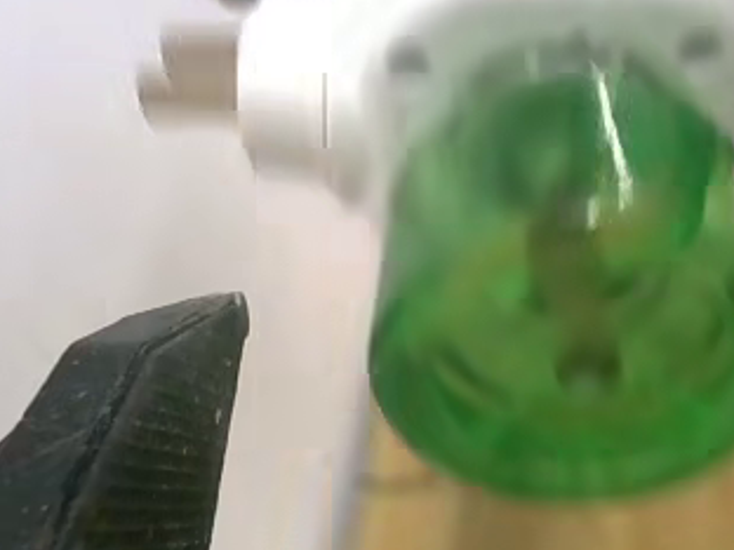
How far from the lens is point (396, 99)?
122 mm

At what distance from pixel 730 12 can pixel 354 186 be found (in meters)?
0.06

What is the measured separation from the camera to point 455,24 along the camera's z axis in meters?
0.12

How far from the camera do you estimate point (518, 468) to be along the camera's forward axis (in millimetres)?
102

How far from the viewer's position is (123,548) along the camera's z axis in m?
0.07

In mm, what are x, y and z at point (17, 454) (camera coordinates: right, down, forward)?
(-25, 13, 72)

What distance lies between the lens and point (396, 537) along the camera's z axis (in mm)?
434

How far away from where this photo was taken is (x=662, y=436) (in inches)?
3.67

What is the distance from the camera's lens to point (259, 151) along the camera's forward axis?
13.9 centimetres

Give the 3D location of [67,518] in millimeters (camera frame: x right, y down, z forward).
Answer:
(-20, 16, 66)

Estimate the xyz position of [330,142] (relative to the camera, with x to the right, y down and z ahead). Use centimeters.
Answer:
(-0.5, -1.9, 13.0)

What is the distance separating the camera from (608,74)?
4.28 inches

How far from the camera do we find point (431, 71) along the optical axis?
0.391 feet

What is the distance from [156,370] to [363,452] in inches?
16.73
